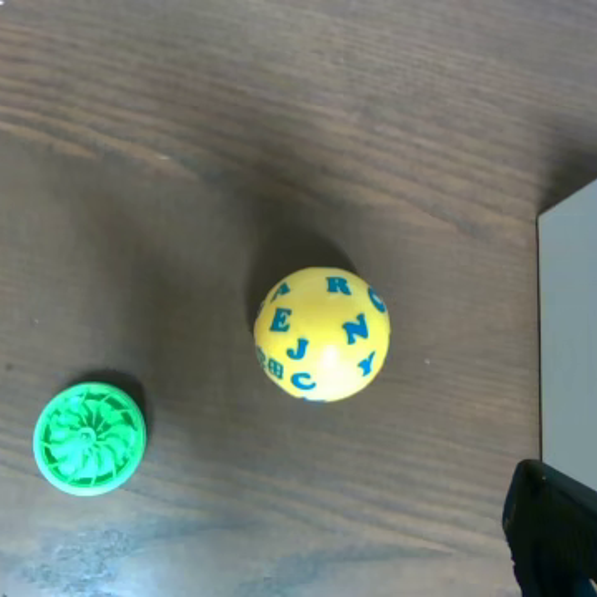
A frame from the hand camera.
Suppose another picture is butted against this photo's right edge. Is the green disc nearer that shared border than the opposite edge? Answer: no
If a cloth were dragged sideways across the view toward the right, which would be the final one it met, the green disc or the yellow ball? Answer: the yellow ball
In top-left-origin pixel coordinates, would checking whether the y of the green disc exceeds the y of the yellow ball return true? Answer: yes
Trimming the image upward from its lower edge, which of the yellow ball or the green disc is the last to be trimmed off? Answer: the yellow ball
